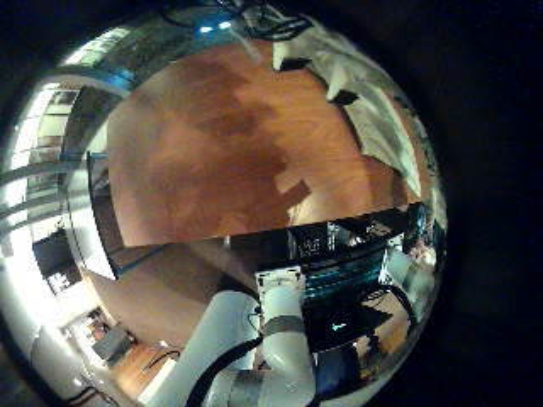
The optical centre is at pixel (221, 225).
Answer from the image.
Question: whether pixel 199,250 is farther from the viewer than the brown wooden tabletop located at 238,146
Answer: yep

